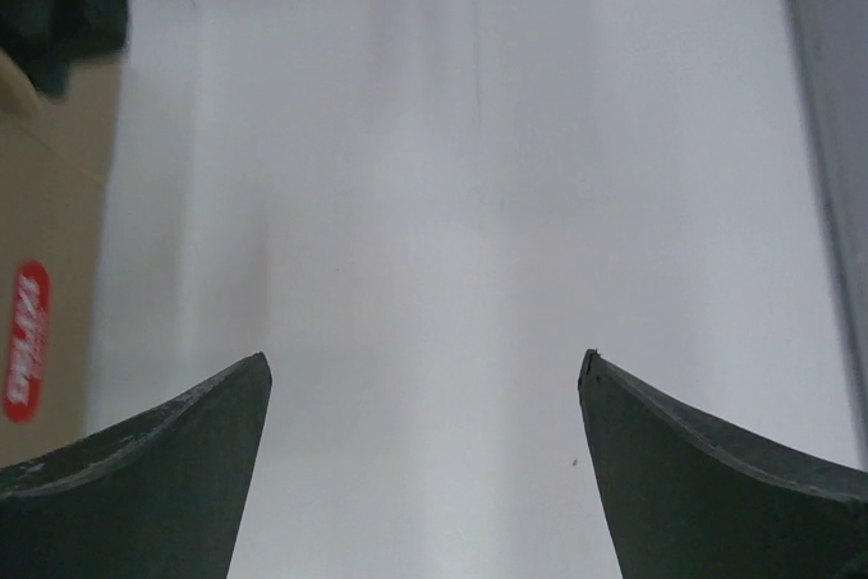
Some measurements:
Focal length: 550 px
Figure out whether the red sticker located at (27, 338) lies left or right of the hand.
left
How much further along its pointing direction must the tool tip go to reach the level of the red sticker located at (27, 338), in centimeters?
7.1
